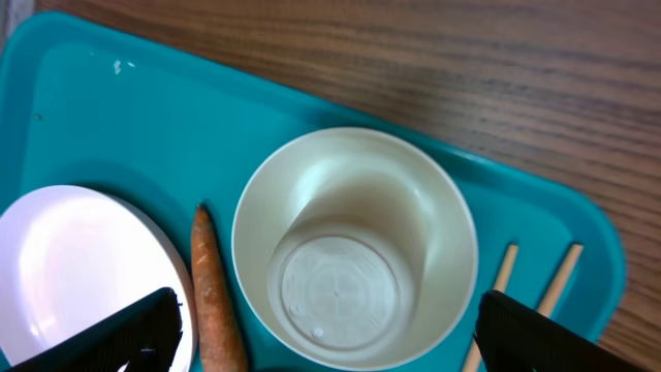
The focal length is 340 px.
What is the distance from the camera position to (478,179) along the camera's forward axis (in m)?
0.18

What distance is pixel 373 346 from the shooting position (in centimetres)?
12.1

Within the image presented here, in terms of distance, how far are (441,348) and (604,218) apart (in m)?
0.11

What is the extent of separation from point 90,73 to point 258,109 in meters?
0.13

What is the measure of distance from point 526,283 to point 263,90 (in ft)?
0.62

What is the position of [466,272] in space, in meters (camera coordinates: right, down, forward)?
(0.062, 0.039, 0.149)

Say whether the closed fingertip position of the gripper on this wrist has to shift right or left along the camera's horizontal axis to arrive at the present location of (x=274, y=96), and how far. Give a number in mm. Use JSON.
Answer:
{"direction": "left", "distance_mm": 32}

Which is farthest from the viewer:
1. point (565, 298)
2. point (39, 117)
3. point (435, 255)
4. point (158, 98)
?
point (39, 117)

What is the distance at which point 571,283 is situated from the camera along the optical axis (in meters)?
0.18

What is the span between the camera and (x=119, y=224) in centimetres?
23.6

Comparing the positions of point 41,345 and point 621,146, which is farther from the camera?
point 41,345

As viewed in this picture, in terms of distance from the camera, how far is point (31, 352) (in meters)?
0.27

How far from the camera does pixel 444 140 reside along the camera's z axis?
0.19 meters

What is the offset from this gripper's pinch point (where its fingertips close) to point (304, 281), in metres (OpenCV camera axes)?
(-0.008, 0.000, 0.027)

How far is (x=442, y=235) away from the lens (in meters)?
0.15

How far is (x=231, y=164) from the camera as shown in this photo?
21.9 centimetres

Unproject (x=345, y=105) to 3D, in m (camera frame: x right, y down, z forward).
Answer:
(0.011, -0.047, 0.200)

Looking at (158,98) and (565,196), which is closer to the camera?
(565,196)

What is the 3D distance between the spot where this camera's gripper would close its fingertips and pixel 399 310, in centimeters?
3.4

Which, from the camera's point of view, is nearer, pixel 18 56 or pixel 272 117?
pixel 272 117

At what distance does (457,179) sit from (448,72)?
0.06 metres

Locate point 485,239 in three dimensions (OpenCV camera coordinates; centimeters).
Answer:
(9.0, 3.1, 18.9)

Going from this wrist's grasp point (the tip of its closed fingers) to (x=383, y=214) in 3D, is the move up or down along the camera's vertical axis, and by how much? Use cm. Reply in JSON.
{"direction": "up", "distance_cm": 2.3}

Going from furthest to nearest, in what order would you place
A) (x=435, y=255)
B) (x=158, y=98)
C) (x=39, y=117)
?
(x=39, y=117)
(x=158, y=98)
(x=435, y=255)

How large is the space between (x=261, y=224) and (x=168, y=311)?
8.7cm

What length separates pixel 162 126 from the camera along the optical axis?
22.8cm

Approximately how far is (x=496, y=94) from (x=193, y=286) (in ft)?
0.72
